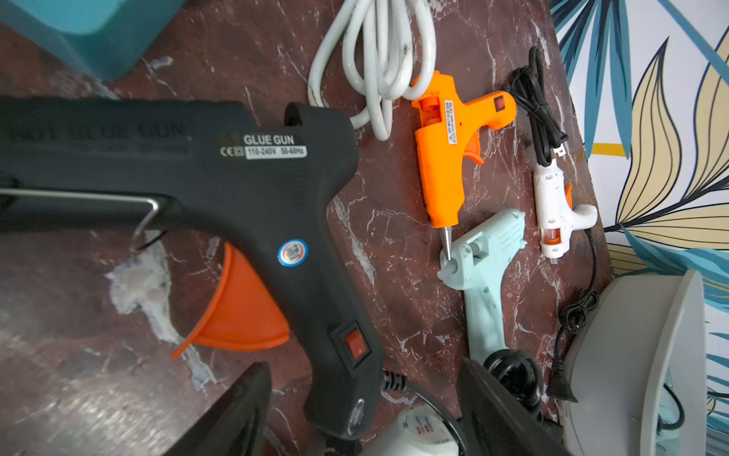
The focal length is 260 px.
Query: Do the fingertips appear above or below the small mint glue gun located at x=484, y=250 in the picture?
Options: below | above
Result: below
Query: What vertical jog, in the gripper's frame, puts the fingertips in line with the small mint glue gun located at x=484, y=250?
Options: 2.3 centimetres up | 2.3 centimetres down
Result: 2.3 centimetres down
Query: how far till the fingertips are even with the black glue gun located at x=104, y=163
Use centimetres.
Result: 1.6 centimetres
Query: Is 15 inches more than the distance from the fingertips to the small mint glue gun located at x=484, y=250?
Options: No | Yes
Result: Yes
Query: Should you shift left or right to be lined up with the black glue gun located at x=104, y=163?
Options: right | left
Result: left
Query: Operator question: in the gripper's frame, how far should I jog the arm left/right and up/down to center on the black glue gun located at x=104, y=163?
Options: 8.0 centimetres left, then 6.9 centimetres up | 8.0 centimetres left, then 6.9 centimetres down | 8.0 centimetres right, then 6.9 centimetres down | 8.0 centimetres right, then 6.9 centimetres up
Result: 8.0 centimetres left, then 6.9 centimetres up
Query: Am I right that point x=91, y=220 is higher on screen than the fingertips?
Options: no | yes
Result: yes
